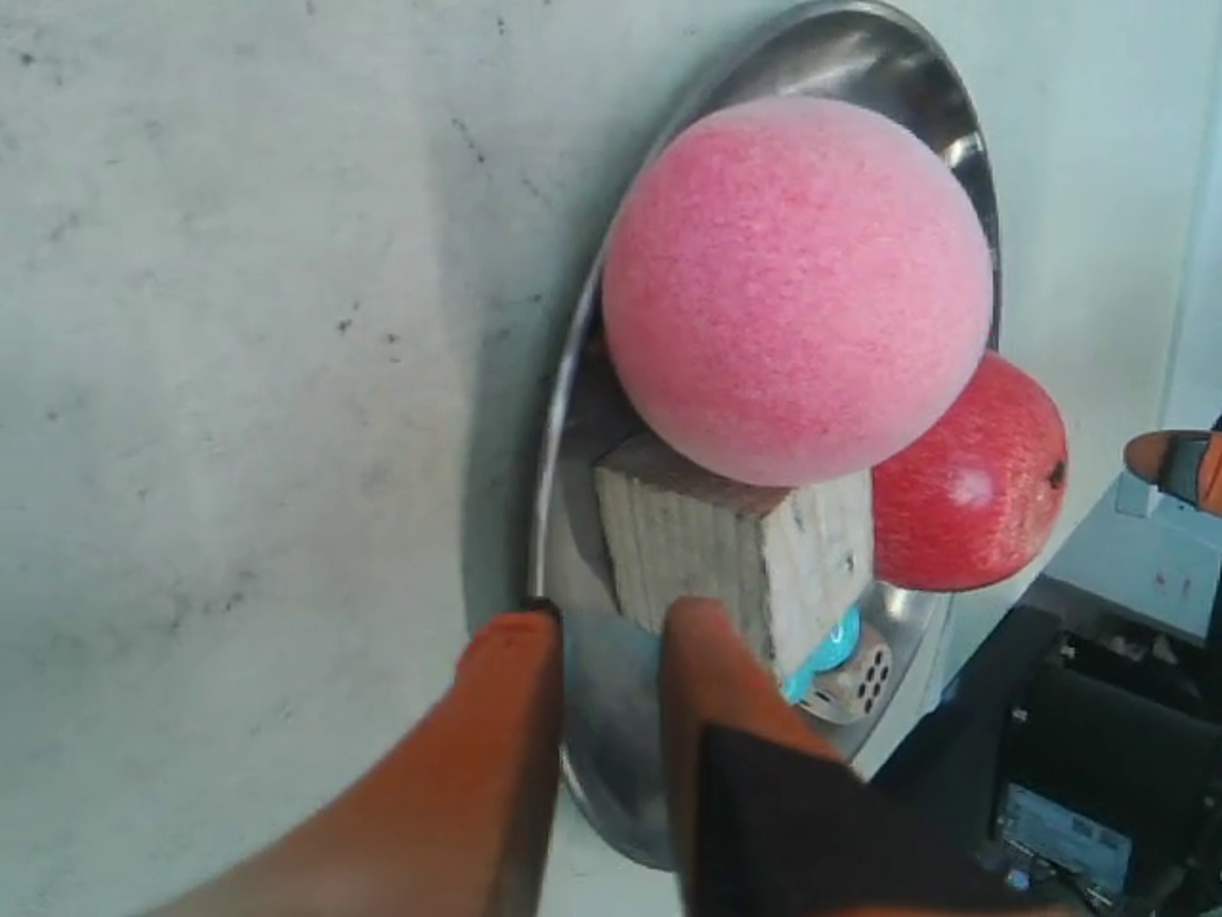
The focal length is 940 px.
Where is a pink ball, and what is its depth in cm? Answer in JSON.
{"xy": [799, 272], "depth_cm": 15.9}
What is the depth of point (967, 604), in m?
0.491
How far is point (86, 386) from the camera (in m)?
0.139
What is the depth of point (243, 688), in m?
0.168
